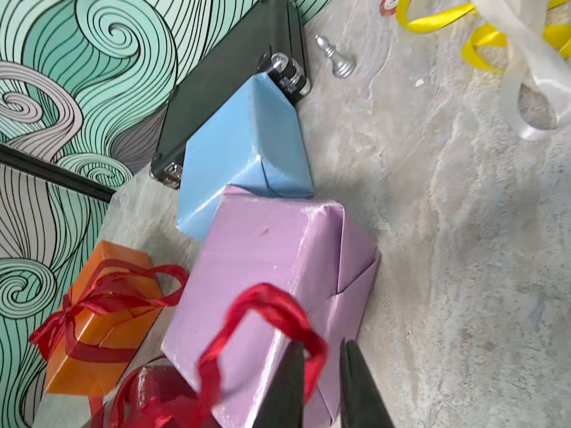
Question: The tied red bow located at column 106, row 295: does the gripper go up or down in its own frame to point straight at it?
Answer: down

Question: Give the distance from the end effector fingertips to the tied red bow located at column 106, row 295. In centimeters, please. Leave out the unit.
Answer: 38.1

